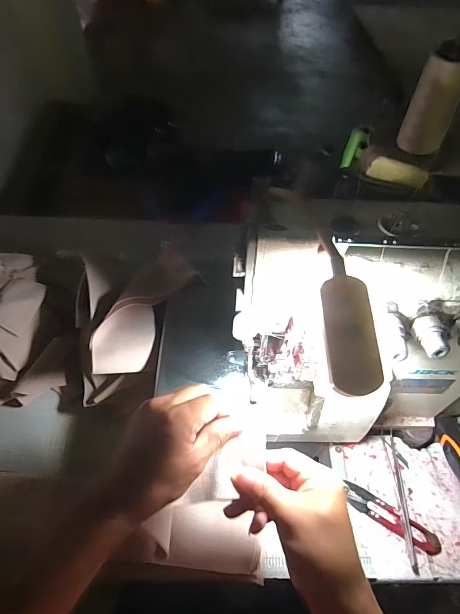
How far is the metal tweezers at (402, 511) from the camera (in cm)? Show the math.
Edges: (387, 435), (418, 575)
Physical span parallel to the image plane ~ 15.5 cm
Span in pixels = sqrt((418 - 387)**2 + (575 - 435)**2) = 143 px
Focal length ~ 360 px
Depth = focal length * physical span / span in pixels = 360 * 15.5 / 143 = 39.0 cm
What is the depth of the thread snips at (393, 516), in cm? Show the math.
Edges: (345, 490), (441, 550)
Physical span parallel to the image plane ~ 11.9 cm
Span in pixels = sqrt((441 - 345)**2 + (550 - 490)**2) = 113 px
Depth = focal length * physical span / span in pixels = 360 * 11.9 / 113 = 37.9 cm
